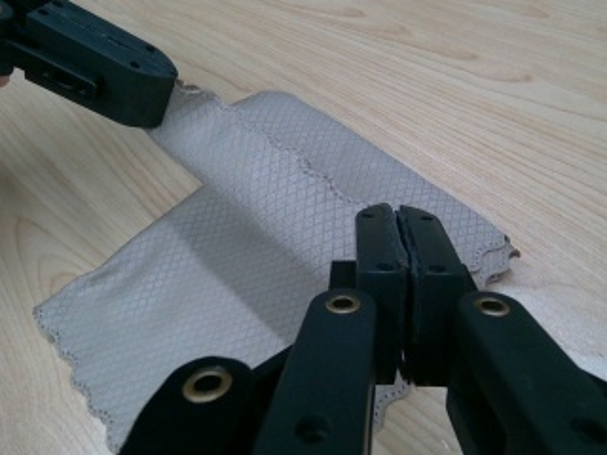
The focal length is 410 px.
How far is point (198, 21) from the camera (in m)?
0.284
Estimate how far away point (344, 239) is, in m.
0.102
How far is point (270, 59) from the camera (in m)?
0.248
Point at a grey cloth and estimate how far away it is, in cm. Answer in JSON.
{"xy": [202, 291], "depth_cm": 16.3}
